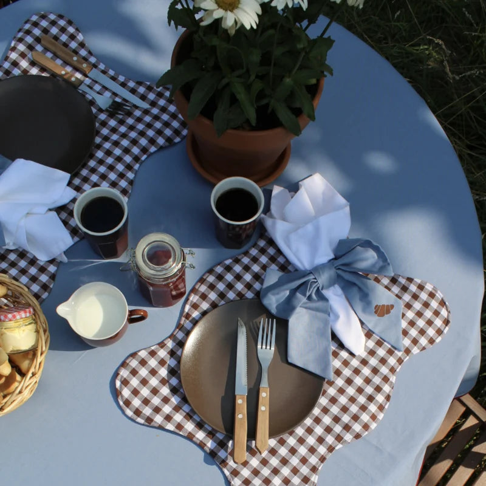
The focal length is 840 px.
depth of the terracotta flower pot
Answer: 1.19 meters
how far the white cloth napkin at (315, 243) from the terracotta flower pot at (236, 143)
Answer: 0.21 meters
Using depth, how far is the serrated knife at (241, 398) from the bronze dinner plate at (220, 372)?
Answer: 0.05 meters
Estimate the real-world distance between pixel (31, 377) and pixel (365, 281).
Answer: 0.50 meters
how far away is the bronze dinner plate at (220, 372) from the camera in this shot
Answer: 1.22 meters
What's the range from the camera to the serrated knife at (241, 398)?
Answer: 1.20 meters
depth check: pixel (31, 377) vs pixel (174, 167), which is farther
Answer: pixel (174, 167)
